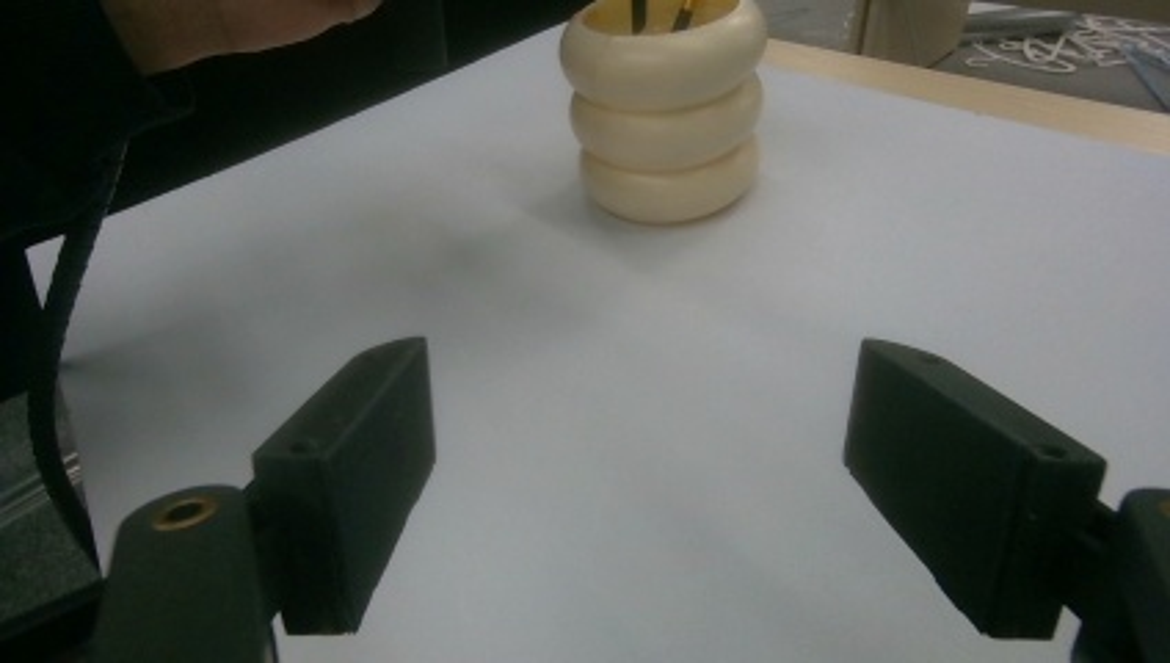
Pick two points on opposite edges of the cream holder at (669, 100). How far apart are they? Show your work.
True size ≈ 9.6 cm
Edge pixels: (572, 111), (760, 111)
Size in the image = 760 - 572 = 188 px
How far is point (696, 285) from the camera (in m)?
0.293
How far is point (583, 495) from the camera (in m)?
0.219
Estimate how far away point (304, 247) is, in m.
0.366
